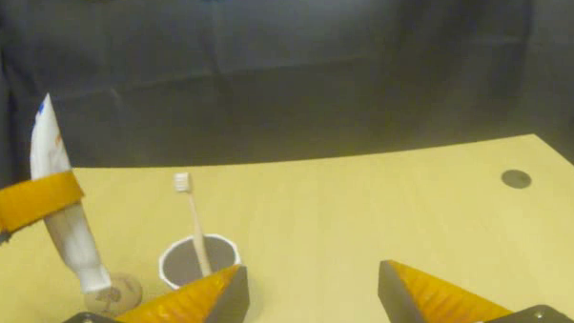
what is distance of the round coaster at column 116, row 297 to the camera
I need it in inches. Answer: approximately 12.4 in
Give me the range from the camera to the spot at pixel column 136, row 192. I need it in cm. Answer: approximately 53.9 cm
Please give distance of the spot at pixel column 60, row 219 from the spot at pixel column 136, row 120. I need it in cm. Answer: approximately 56.8 cm
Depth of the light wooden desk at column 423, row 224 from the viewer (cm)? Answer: approximately 37.7 cm
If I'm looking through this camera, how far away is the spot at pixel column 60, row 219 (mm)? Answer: approximately 165 mm
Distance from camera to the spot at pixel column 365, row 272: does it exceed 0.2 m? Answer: yes
